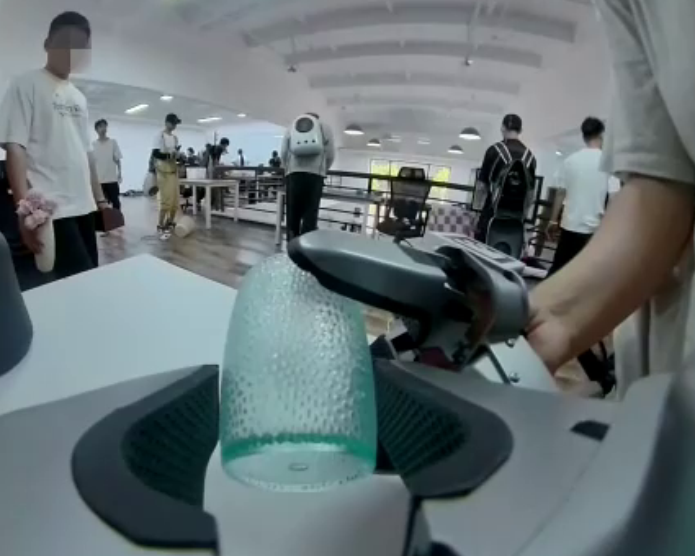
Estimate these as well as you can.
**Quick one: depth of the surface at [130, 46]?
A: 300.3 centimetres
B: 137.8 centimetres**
B

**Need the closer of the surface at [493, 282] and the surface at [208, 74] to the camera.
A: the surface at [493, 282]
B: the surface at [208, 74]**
A

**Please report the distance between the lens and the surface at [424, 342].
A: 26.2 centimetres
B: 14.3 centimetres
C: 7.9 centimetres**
B

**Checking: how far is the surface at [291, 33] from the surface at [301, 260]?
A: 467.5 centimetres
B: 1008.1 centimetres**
A

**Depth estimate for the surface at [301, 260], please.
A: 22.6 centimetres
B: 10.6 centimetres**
B

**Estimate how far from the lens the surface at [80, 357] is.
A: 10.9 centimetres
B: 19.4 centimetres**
B

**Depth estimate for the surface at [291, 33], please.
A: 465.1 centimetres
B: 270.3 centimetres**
B

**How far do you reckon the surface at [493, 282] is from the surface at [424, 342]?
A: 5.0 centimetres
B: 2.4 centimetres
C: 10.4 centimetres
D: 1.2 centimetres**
A

